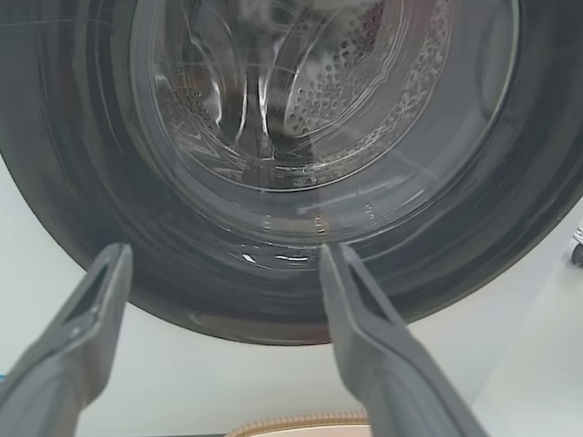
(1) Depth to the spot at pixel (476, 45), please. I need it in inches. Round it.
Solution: ~16 inches
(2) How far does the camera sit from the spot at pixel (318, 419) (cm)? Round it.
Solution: ~51 centimetres
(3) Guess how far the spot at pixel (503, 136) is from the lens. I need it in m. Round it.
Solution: ~0.43 metres
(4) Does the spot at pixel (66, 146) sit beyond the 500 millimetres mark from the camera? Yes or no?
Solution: no
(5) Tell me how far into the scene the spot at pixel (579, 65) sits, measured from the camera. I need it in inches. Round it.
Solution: ~16 inches
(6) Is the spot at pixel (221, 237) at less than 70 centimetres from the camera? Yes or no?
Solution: yes
